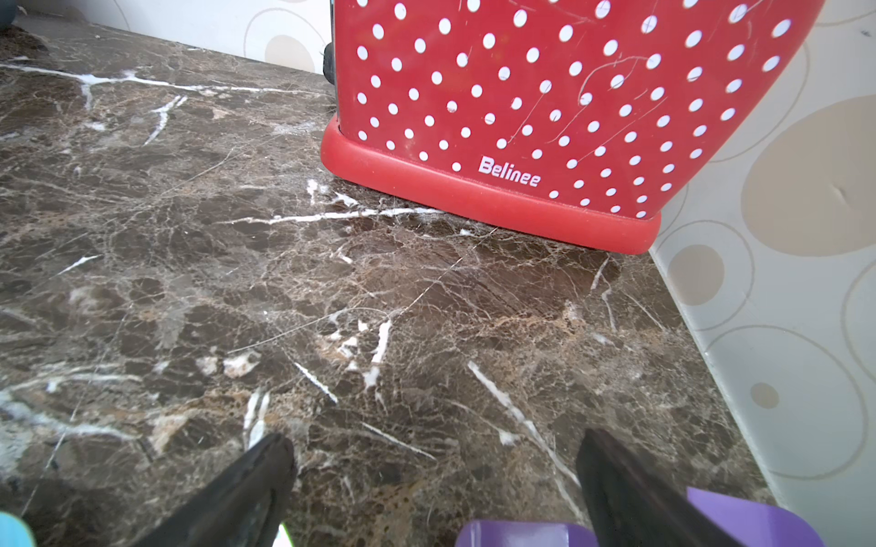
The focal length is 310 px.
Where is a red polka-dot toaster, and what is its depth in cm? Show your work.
Pixel: (545, 109)
Edge pixels: (328, 127), (738, 127)
Span in pixels = 738 - 328 = 410 px
Real span ≈ 26.1 cm
Distance from the camera = focal length × real span / span in pixels = 310 × 26.1 / 410 = 19.7 cm
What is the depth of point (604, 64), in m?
0.161
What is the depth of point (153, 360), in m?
0.152
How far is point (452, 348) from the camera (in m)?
0.188
